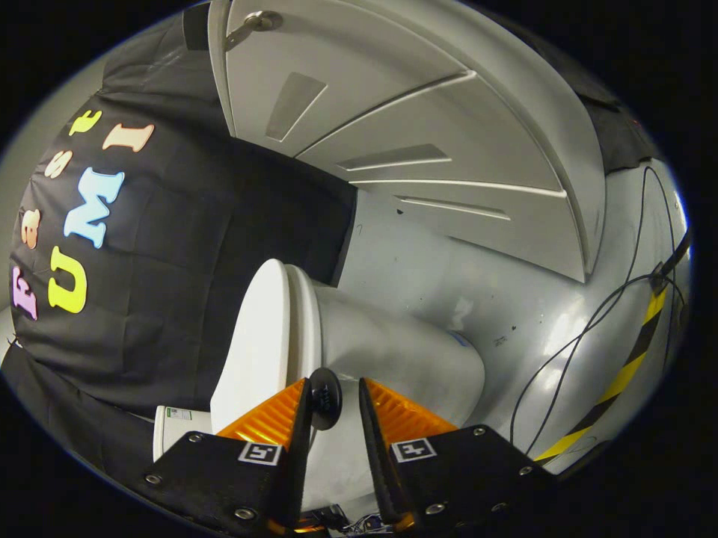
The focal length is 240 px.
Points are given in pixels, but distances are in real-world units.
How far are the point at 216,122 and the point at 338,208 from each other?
76.7 cm

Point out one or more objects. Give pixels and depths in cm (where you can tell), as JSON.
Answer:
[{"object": "toilet", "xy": [390, 359]}, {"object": "black cloth wall", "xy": [179, 283], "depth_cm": 78.6}, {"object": "floor", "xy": [508, 298], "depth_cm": 45.3}, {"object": "small black knob", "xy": [325, 396]}]

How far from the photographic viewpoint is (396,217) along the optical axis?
2.796 feet

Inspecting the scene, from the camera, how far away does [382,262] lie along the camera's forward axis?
0.85 meters

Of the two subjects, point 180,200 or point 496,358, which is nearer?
point 496,358

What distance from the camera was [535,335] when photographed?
37.4 cm

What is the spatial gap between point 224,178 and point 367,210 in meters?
0.63

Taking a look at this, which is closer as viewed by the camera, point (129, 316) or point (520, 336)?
point (520, 336)

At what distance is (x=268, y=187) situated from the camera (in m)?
0.95

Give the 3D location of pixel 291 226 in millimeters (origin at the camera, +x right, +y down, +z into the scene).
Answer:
(-293, -214, 1028)

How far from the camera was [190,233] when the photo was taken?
793 millimetres

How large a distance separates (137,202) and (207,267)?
46.0cm

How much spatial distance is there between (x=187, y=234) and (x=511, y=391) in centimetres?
116.1

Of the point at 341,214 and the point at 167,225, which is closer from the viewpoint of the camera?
the point at 167,225

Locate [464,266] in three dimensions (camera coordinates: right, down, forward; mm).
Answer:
(267, -10, 579)

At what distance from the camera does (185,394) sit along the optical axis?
2.604 feet

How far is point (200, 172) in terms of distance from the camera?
775 mm

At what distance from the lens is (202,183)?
78.7cm
